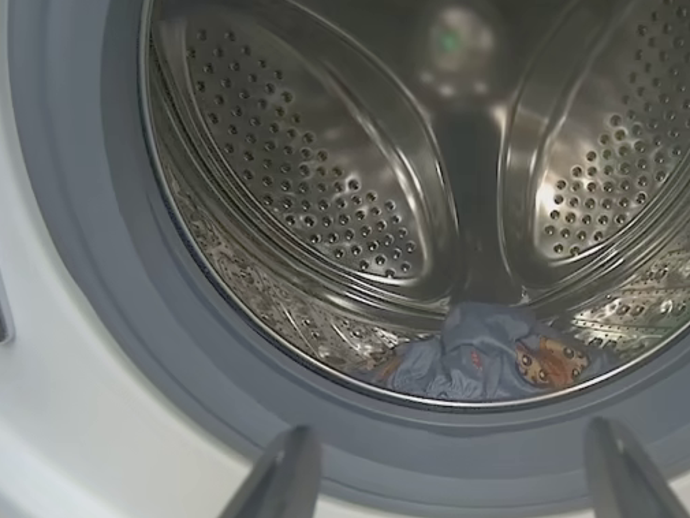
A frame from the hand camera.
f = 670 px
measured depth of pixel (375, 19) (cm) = 51.6
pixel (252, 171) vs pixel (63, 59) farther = pixel (252, 171)
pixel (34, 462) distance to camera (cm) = 30.0
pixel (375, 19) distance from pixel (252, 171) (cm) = 15.0
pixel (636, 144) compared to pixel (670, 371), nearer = pixel (670, 371)
